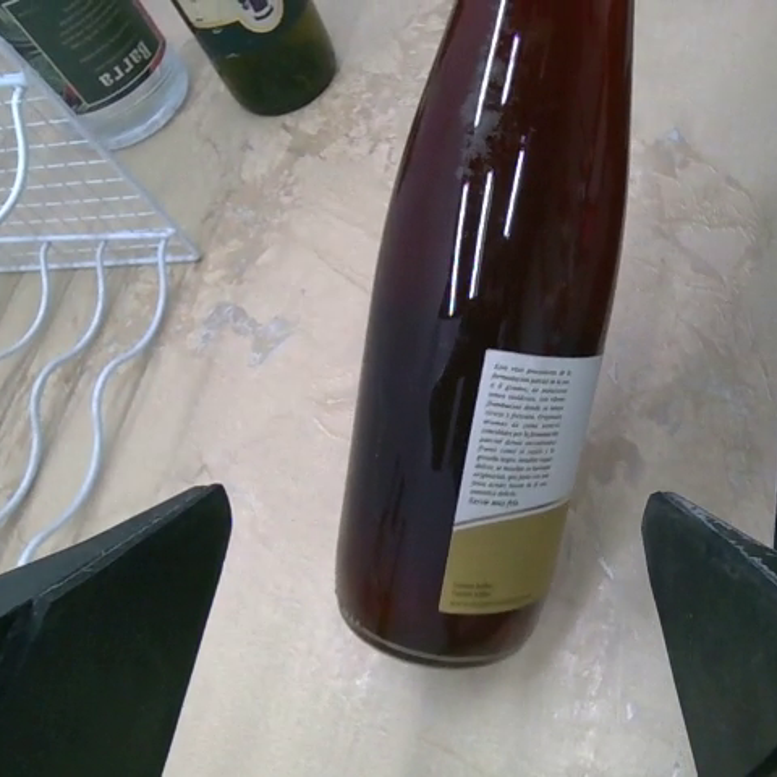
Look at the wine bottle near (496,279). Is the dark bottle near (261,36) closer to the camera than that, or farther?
farther

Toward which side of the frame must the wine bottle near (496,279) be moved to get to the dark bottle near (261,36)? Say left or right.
left

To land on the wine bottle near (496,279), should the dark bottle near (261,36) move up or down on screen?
down

